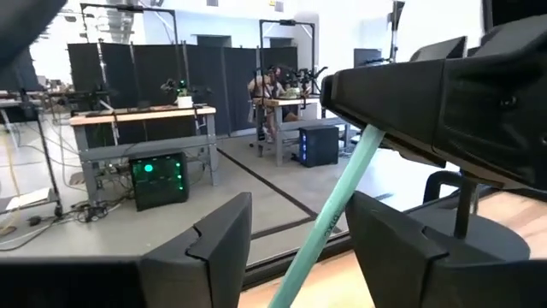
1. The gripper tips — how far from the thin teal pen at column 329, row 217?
It's 15 mm.
